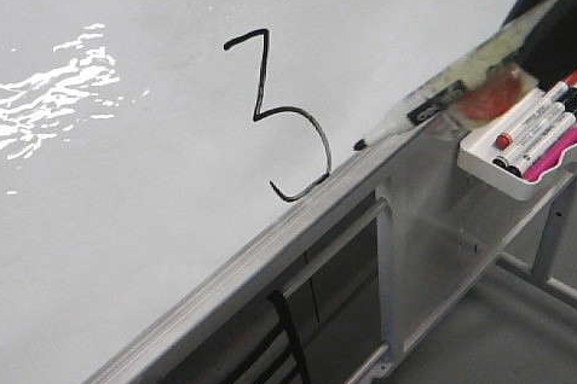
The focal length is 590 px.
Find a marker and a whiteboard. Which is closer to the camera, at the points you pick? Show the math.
Marker: at (474, 68), depth ~ 24.7 cm
Whiteboard: at (76, 162), depth ~ 32.2 cm
Comparison: 24.7 < 32.2
Closer to the camera: marker
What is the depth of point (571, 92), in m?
0.626
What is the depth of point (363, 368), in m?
0.733
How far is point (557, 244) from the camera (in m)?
1.097
